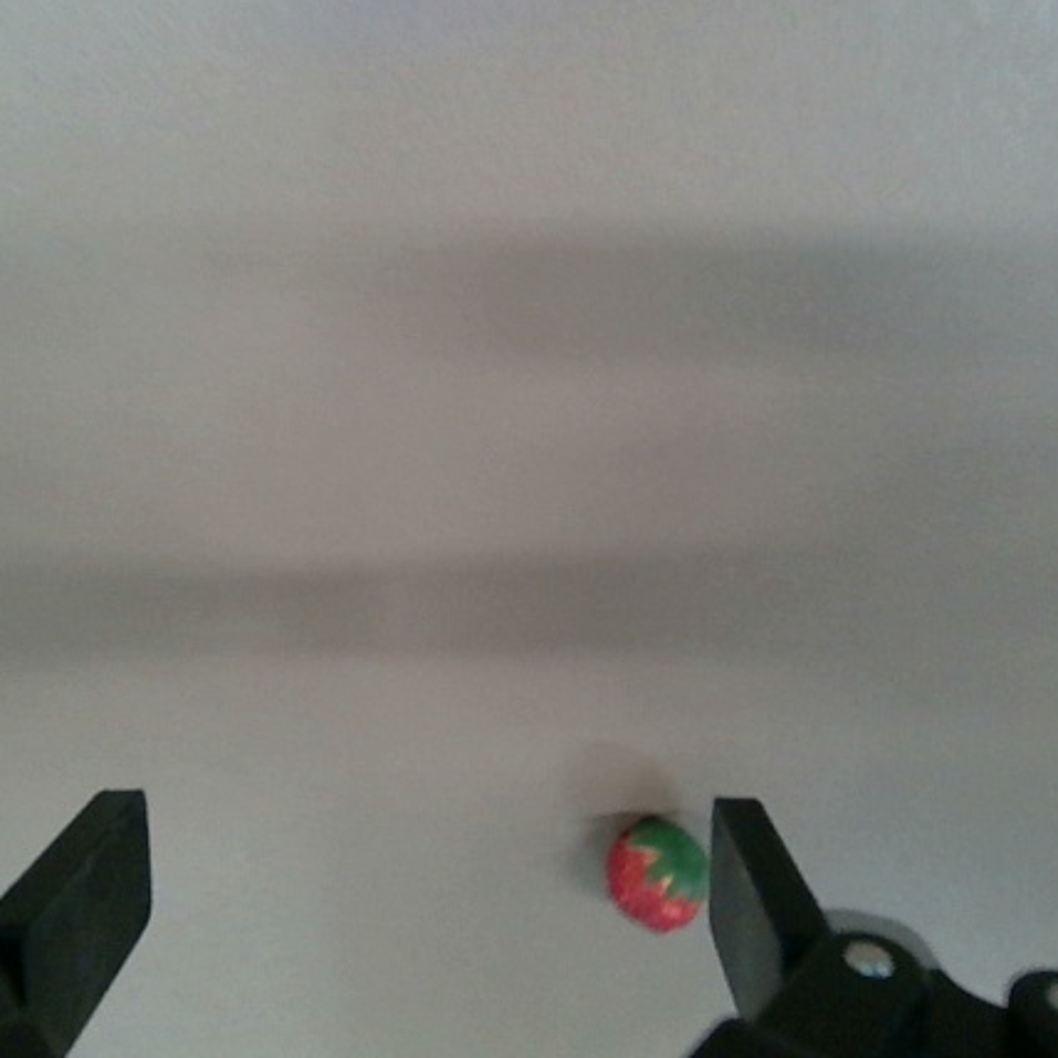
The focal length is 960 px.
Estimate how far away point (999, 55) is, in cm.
23.0
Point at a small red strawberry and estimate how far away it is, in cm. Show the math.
Location: (658, 873)
Edges: (619, 836), (696, 913)
Apparent span = sqrt((696 - 619)**2 + (913 - 836)**2) = 109 px
True span ~ 3.2 cm
Depth = focal length * true span / apparent span = 960 * 3.2 / 109 = 28.2 cm
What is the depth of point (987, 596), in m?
0.28
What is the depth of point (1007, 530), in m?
0.28
